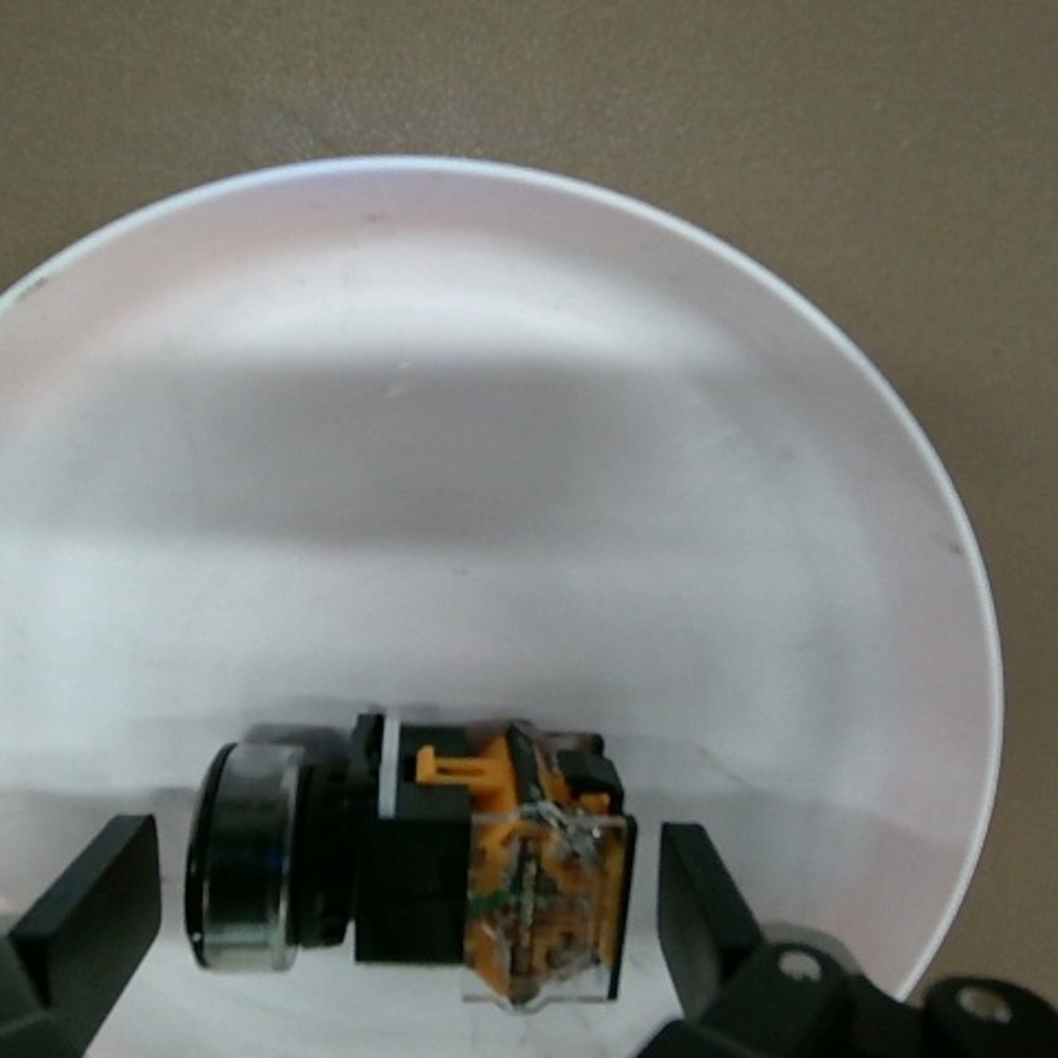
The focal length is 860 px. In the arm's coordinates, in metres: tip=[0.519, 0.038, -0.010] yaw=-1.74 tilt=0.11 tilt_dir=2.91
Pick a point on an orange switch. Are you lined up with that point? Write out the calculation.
Orange switch: pixel (424, 856)
Where the gripper would land: (416, 842)
Offset right in the picture ≈ 0.004 m
Offset up in the picture ≈ 0.019 m
Picture right, in the arm's axes = (cos(yaw), sin(yaw)) = (cos(-1.74), sin(-1.74)) = (-0.168, -0.986)
Picture up, in the arm's axes = (-sin(yaw), cos(yaw)) = (0.986, -0.168)
Move = offset right × picture right + offset up × picture up = 0.004 × (-0.168, -0.986) + 0.019 × (0.986, -0.168) = (0.018, -0.007) m
Target = tip + move = (0.519, 0.038) + (0.018, -0.007) = (0.537, 0.031) m
Distance to move = √(0.018² + (-0.007)²) = 0.019 m
Lined up (within 0.02 m)? 0.019 < 0.02, so yes
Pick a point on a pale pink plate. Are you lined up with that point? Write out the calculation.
Pale pink plate: pixel (402, 441)
Where the gripper would land: (416, 842)
Offset right in the picture ≈ 0.000 m
Offset up in the picture ≈ 0.078 m
Picture right, in the arm's axes = (cos(yaw), sin(yaw)) = (cos(-1.74), sin(-1.74)) = (-0.168, -0.986)
Picture up, in the arm's axes = (-sin(yaw), cos(yaw)) = (0.986, -0.168)
Move = offset right × picture right + offset up × picture up = 0.000 × (-0.168, -0.986) + 0.078 × (0.986, -0.168) = (0.077, -0.013) m
Target = tip + move = (0.519, 0.038) + (0.077, -0.013) = (0.596, 0.025) m
Distance to move = √(0.077² + (-0.013)²) = 0.078 m
Lined up (within 0.02 m)? 0.078 ≥ 0.02, so no
